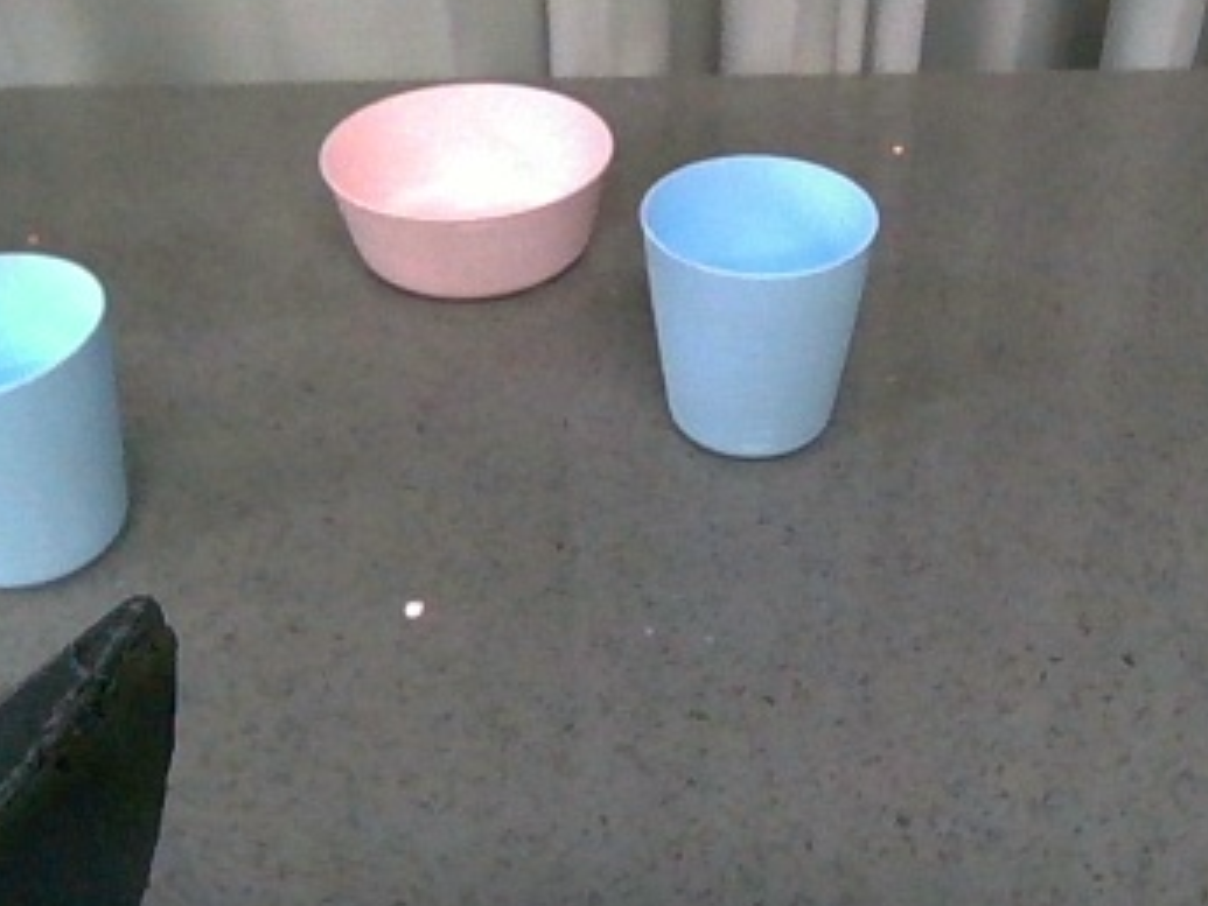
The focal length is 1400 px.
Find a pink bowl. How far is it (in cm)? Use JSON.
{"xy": [463, 187], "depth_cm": 62.9}
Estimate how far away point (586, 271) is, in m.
0.580
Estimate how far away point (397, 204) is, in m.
0.612
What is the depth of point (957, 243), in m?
0.598
